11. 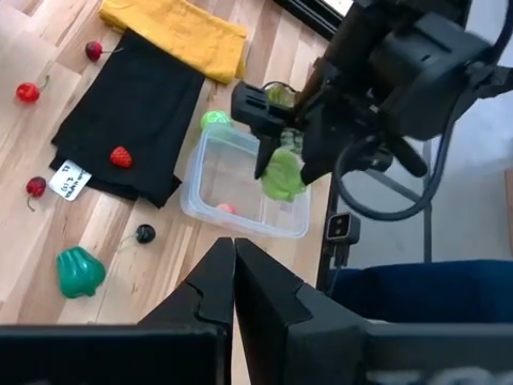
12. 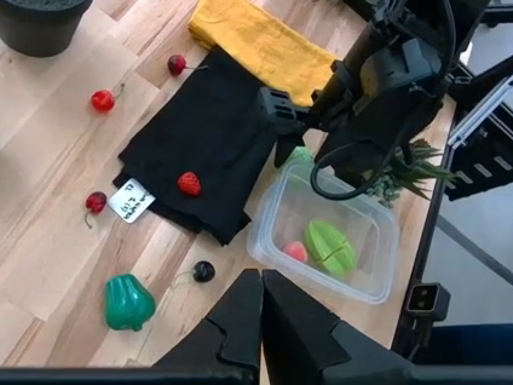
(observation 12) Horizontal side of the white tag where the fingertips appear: right
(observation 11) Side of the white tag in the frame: left.
